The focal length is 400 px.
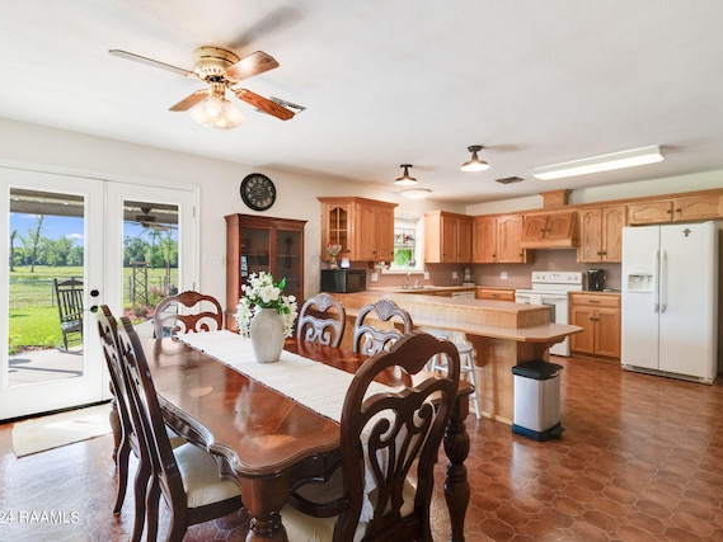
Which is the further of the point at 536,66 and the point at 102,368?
the point at 102,368

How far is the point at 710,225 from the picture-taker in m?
4.10

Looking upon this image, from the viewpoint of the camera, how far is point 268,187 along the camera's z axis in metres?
4.69

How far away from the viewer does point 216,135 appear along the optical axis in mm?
3530

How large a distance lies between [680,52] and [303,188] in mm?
3843

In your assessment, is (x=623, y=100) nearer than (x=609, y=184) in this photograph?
Yes

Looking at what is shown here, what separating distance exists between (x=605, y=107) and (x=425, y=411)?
269 cm

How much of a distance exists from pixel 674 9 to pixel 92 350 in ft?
15.1

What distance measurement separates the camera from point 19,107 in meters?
2.93

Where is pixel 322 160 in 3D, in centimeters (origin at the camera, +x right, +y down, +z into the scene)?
(-42, -120, 434)

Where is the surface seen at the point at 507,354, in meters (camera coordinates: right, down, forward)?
(1.22, 0.70, 3.26)

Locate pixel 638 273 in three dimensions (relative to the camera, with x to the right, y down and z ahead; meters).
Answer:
(3.24, 0.03, 4.55)

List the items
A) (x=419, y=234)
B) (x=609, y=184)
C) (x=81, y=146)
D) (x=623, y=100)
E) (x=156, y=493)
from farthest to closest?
(x=419, y=234), (x=609, y=184), (x=81, y=146), (x=623, y=100), (x=156, y=493)

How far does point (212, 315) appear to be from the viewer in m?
3.21

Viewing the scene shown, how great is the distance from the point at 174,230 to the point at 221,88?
2.19 meters

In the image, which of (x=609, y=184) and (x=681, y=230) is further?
(x=609, y=184)

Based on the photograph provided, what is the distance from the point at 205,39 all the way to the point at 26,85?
56.8 inches

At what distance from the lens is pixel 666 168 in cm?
443

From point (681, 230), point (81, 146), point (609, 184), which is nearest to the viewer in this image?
point (81, 146)

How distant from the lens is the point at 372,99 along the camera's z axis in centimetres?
273

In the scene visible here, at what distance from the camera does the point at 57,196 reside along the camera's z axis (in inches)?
135

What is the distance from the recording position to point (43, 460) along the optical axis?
2.63 m

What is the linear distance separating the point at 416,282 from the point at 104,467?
4.68 metres
